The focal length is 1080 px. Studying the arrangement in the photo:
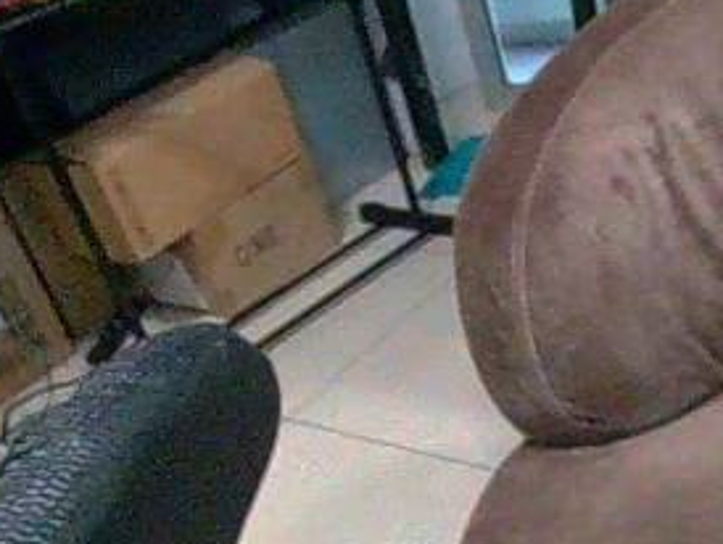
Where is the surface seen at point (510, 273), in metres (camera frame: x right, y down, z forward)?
(0.120, 0.001, 0.851)

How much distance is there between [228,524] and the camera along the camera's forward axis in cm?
9.1

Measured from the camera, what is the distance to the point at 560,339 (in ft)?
2.806

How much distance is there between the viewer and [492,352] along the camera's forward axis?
88.5cm

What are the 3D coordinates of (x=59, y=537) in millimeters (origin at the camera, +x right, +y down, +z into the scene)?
(-18, 16, 68)

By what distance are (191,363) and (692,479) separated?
2.499 feet

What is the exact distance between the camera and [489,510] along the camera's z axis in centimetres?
88.2

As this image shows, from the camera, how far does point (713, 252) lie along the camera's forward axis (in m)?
0.869

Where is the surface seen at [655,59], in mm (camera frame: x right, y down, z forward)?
(244, -176, 873)

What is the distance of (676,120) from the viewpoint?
86.0cm

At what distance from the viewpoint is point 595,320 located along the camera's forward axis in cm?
85.5

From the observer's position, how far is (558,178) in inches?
33.50

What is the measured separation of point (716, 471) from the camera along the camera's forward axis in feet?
2.573
